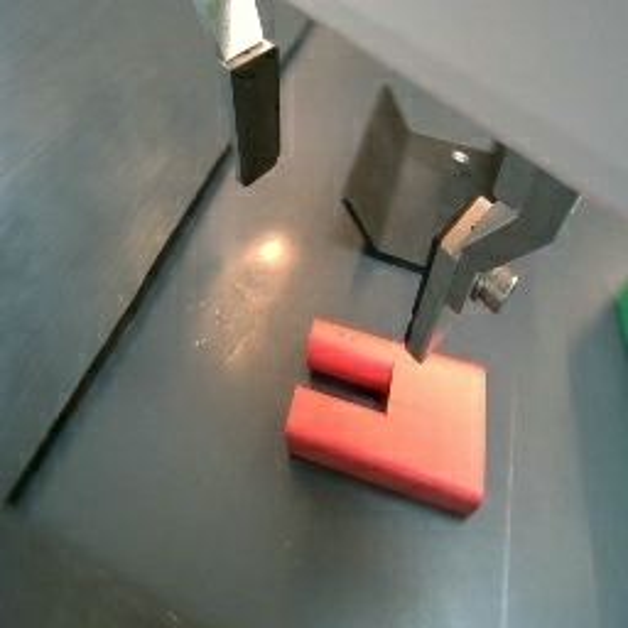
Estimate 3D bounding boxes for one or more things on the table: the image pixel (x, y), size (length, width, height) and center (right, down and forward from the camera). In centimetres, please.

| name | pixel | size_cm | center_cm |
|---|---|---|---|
| red U-shaped block | [428, 445] | [9.9, 5.9, 2.4] | [4.0, 4.3, 21.5] |

